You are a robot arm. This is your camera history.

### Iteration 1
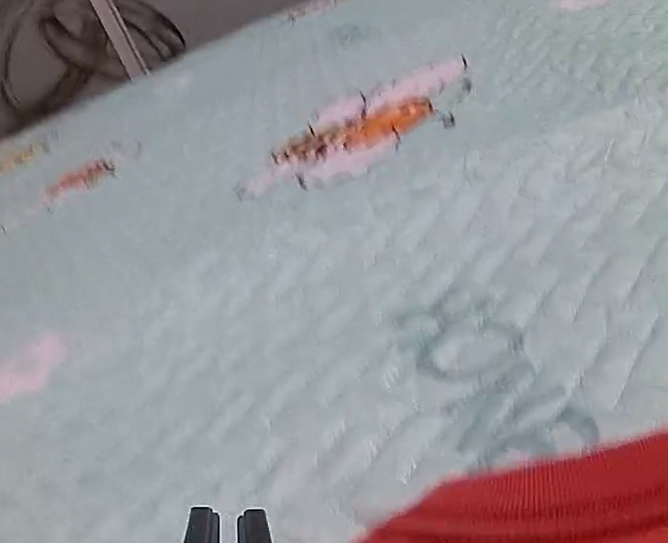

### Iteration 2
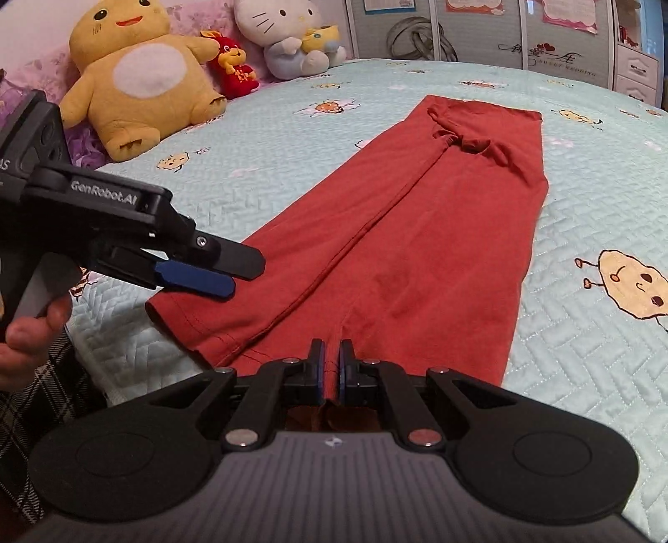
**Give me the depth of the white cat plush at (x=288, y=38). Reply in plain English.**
From the lens, the white cat plush at (x=288, y=38) is about 1089 millimeters away.

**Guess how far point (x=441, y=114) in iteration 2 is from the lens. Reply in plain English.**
The distance from the camera to point (x=441, y=114) in iteration 2 comes out to 479 millimeters.

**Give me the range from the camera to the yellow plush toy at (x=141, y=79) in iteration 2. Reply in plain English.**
The yellow plush toy at (x=141, y=79) in iteration 2 appears at a camera distance of 622 millimeters.

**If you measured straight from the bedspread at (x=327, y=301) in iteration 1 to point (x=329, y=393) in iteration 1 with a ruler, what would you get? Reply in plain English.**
In the real scene, the bedspread at (x=327, y=301) in iteration 1 and point (x=329, y=393) in iteration 1 are separated by 60 millimeters, point to point.

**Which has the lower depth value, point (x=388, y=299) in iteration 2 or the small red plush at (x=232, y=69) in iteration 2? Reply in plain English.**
In the depth comparison of point (x=388, y=299) in iteration 2 and the small red plush at (x=232, y=69) in iteration 2, the closer one is point (x=388, y=299) in iteration 2.

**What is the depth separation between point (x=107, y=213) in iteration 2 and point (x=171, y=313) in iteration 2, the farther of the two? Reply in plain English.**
The depth offset of point (x=171, y=313) in iteration 2 relative to point (x=107, y=213) in iteration 2 is 94 millimeters.

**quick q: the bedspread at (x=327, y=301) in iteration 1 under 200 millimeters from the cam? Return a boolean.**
False

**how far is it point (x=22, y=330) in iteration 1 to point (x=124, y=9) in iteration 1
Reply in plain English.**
The actual distance between point (x=22, y=330) in iteration 1 and point (x=124, y=9) in iteration 1 is close to 1683 millimeters.

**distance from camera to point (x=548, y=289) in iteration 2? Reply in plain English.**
The z-distance from the camera to point (x=548, y=289) in iteration 2 is 186 millimeters.

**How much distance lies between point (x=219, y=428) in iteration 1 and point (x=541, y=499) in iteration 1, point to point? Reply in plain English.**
Straight-line distance, point (x=219, y=428) in iteration 1 to point (x=541, y=499) in iteration 1: 128 millimeters.

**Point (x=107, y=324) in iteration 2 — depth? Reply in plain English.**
The depth at point (x=107, y=324) in iteration 2 is 231 millimeters.

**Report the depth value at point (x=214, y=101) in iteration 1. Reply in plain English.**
The depth of point (x=214, y=101) in iteration 1 is 688 millimeters.

